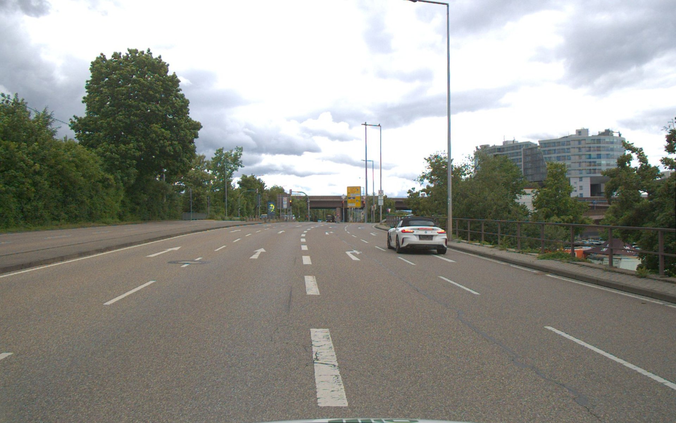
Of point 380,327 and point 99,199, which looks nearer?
point 380,327

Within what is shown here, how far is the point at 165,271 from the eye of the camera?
1376 cm

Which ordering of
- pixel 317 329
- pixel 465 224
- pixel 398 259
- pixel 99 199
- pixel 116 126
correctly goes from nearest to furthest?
1. pixel 317 329
2. pixel 398 259
3. pixel 465 224
4. pixel 99 199
5. pixel 116 126

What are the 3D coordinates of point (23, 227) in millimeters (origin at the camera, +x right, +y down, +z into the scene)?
(-19255, 1106, 34185)

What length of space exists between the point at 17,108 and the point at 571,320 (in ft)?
123

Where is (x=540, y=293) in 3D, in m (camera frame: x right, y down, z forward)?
(3.85, 1.59, 11.10)

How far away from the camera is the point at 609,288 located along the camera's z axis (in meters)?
12.1

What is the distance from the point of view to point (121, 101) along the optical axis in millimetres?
54698

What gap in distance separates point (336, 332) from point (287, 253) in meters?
13.1

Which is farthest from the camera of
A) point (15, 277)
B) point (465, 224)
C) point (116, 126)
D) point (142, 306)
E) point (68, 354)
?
point (116, 126)

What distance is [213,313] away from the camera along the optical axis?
8301mm

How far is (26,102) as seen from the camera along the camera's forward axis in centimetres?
3649

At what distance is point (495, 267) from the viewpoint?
16.7m

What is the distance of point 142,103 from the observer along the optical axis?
195ft

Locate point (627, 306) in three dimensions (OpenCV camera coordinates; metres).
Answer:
(4.88, 1.60, 9.75)

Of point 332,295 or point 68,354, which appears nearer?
point 68,354

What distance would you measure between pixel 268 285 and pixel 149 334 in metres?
4.92

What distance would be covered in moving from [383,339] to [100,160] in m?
46.3

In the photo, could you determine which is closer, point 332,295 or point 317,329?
point 317,329

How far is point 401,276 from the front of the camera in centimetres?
1367

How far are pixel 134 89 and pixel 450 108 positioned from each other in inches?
1355

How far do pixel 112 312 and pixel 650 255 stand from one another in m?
12.4

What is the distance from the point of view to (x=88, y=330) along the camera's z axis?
7.04 metres
